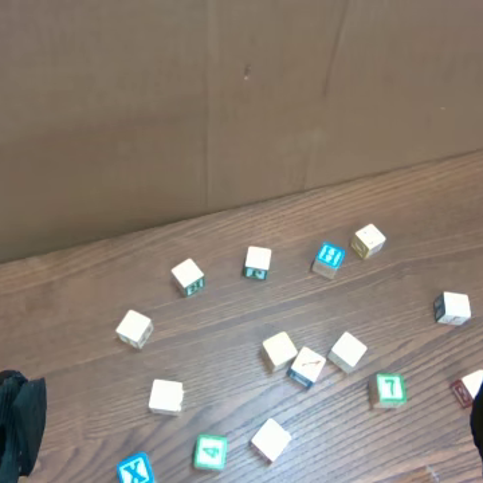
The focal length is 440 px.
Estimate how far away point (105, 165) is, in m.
0.51
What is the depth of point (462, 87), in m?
0.58
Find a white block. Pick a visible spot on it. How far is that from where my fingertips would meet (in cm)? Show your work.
Where the fingertips would meet: at (237, 397), depth ≈ 9.5 cm
White block: at (271, 438), depth ≈ 44.8 cm
Forward = object depth - fingertip depth = 44.8 - 9.5 = 35.3 cm
Right of the fingertips ≈ 3.2 cm
Down from the fingertips ≈ 16.7 cm
Total distance = sqrt(forward^2 + right^2 + down^2) = sqrt(35.3^2 + 3.2^2 + 16.7^2) = 39.2 cm
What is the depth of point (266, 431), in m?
0.45
